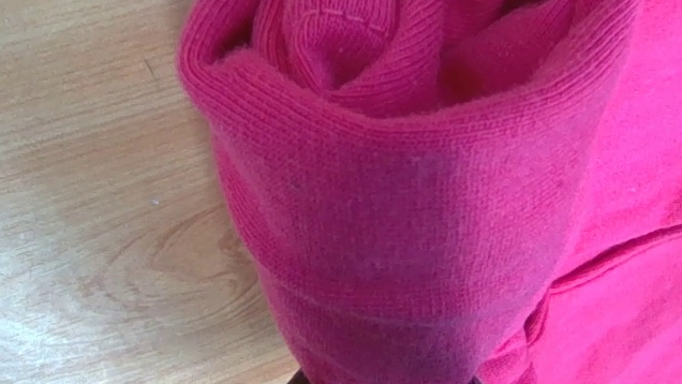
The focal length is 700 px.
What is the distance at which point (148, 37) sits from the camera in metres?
0.100

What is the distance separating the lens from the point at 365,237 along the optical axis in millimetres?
93

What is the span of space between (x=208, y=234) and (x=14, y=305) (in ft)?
0.109

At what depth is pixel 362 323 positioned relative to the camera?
0.102 m

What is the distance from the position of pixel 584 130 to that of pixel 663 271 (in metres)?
0.119

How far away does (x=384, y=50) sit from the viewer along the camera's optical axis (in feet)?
0.309

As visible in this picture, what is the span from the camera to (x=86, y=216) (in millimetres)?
112

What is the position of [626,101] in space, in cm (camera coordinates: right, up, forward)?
(5.8, 1.8, 14.0)

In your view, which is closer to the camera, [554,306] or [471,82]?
[471,82]

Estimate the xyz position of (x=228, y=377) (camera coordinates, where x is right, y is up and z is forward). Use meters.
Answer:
(-0.024, -0.040, 0.150)

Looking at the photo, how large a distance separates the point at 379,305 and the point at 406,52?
35 mm

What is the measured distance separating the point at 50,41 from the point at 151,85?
0.014 m

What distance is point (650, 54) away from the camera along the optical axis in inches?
5.22

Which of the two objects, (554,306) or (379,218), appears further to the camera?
(554,306)

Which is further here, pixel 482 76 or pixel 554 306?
pixel 554 306

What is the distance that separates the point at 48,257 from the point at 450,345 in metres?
0.065

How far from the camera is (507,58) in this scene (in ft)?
0.315

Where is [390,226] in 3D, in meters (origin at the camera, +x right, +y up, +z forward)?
(0.007, -0.005, 0.092)

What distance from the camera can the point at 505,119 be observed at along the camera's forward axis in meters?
0.088

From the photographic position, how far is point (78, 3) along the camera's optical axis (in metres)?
0.093
